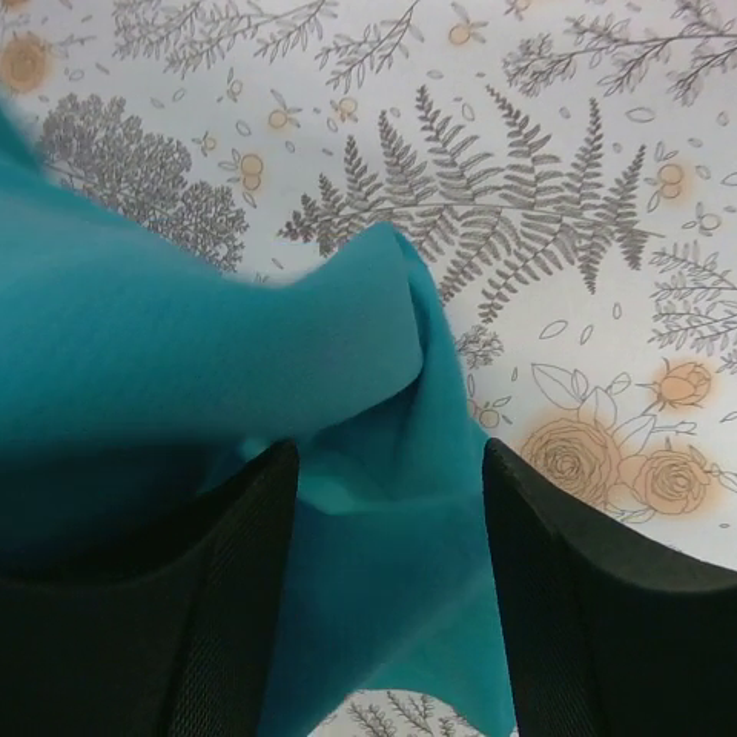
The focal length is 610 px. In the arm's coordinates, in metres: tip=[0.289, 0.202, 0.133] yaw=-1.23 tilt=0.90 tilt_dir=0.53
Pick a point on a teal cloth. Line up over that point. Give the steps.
Teal cloth: pixel (88, 369)
Going straight down, the gripper lands at: (448, 425)
Error right in the image: about -0.030 m
Error up in the image: about 0.019 m
Image right, in the arm's axes = (cos(yaw), sin(yaw)) = (cos(-1.23), sin(-1.23)) = (0.334, -0.942)
Image up, in the arm's axes = (-sin(yaw), cos(yaw)) = (0.942, 0.334)
Move = error right * image right + error up * image up = -0.030 * (0.334, -0.942) + 0.019 * (0.942, 0.334) = (0.008, 0.035) m
Goal = tip + move = (0.289, 0.202) + (0.008, 0.035) = (0.297, 0.237) m
Distance to move = sqrt(0.008^2 + 0.035^2) = 0.036 m
Lined up already (within 0.02 m)? 0.036 >= 0.02, so no
